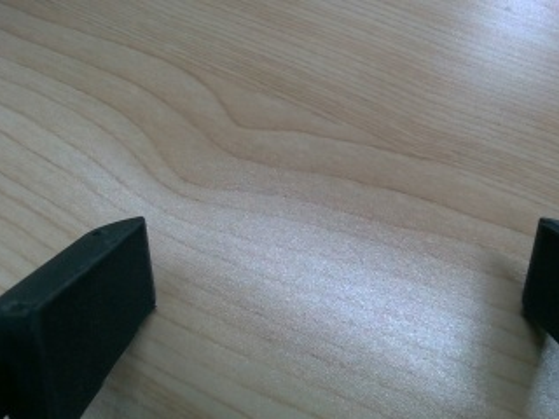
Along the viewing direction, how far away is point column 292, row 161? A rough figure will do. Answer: ~12 cm
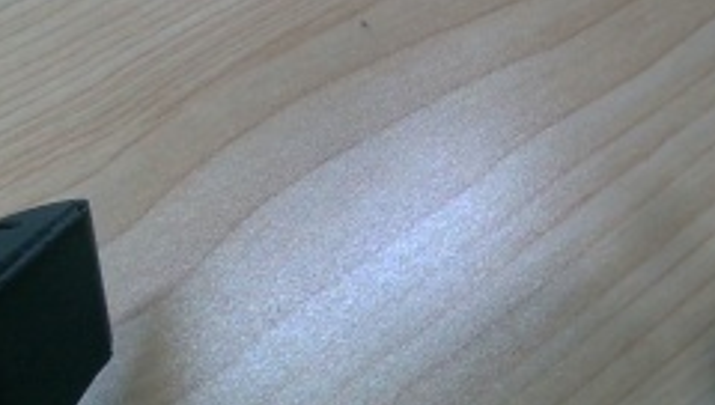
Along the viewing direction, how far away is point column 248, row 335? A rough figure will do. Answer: ~10 cm
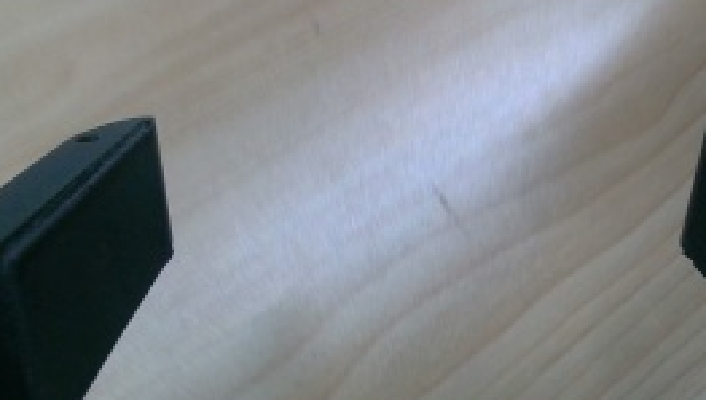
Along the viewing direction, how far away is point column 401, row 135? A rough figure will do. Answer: ~18 cm
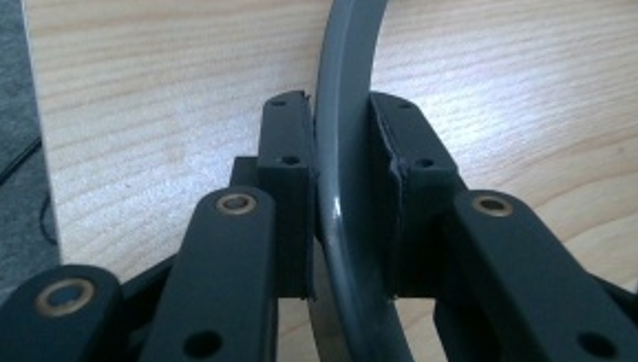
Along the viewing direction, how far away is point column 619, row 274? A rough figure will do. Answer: ~16 cm
